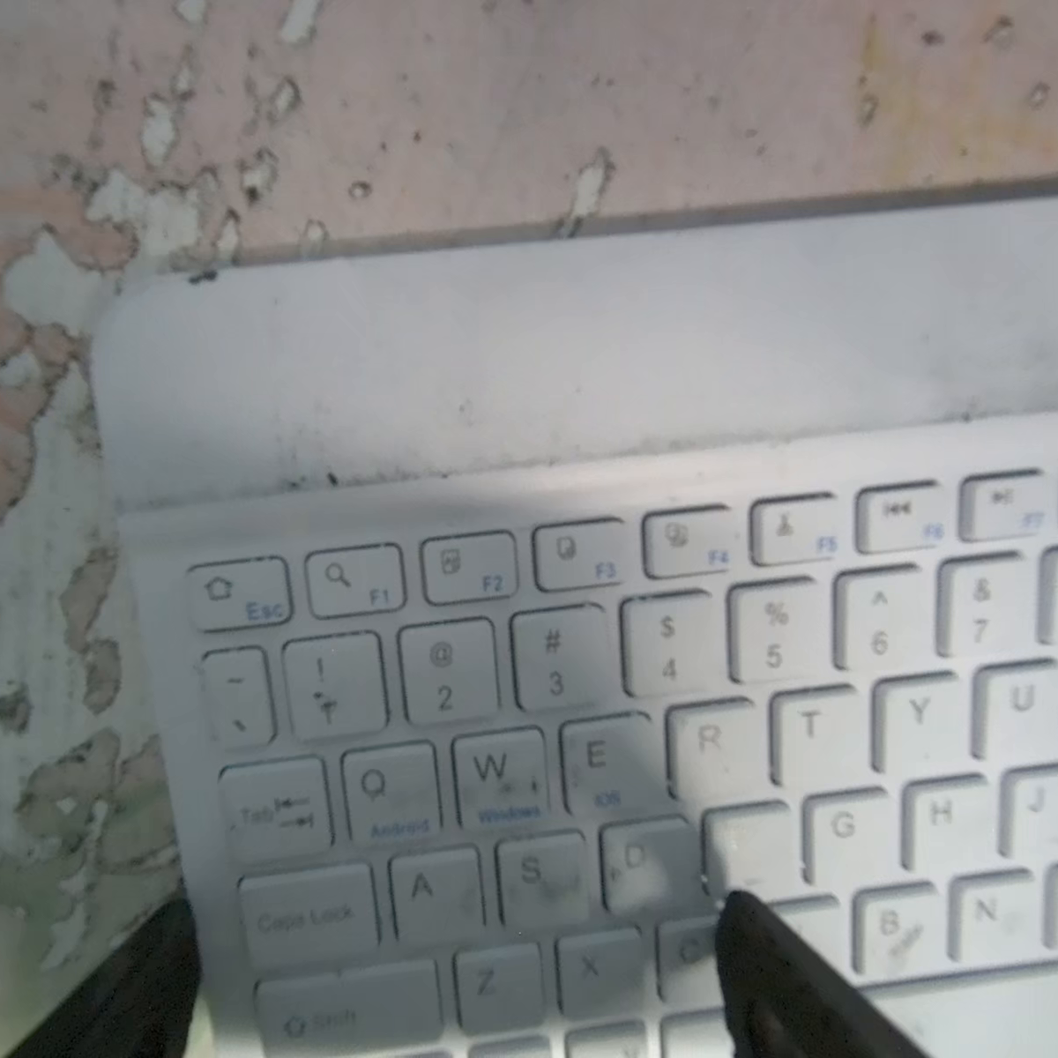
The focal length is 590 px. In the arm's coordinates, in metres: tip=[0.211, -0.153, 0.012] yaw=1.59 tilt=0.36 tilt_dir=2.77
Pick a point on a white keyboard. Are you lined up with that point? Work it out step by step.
White keyboard: pixel (916, 681)
Going straight down, the gripper lands at: (467, 885)
Gap right in the image ≈ 0.069 m
Gap up in the image ≈ 0.032 m
Image right, in the arm's axes = (cos(yaw), sin(yaw)) = (cos(1.59), sin(1.59)) = (-0.019, 1.000)
Image up, in the arm's axes = (-sin(yaw), cos(yaw)) = (-1.000, -0.019)
Move = gap right × image right + gap up × image up = 0.069 × (-0.019, 1.000) + 0.032 × (-1.000, -0.019) = (-0.033, 0.068) m
Goal = tip + move = (0.211, -0.153) + (-0.033, 0.068) = (0.178, -0.085) m
Distance to move = √((-0.033)² + 0.068²) = 0.076 m
Lined up (within 0.02 m)? 0.076 ≥ 0.02, so no
